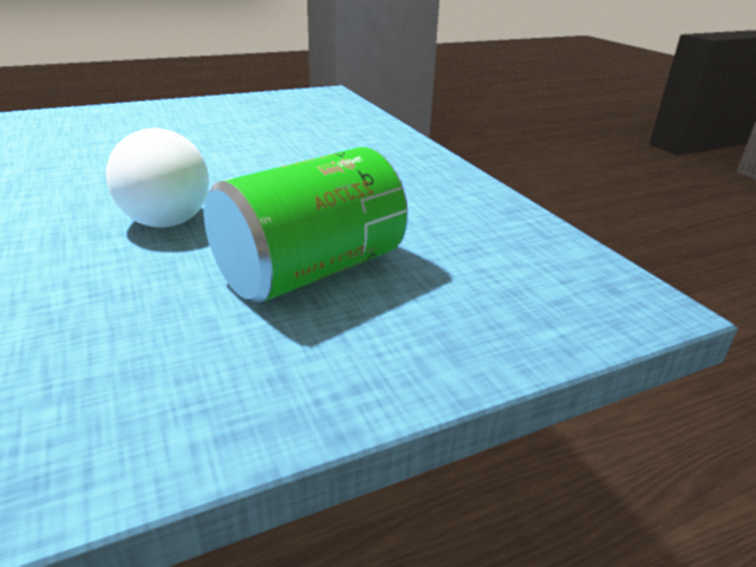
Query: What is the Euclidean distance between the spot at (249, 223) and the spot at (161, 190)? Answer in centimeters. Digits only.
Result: 12.0
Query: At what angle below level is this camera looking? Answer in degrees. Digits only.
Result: 32
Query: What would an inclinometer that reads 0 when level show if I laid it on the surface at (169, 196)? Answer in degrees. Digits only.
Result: 89
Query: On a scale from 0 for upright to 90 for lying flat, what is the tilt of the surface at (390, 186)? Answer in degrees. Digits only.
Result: 38
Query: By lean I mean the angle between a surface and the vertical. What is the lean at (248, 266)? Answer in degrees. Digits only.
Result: 0
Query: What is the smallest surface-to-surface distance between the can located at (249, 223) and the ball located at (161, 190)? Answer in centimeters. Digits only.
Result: 5.4
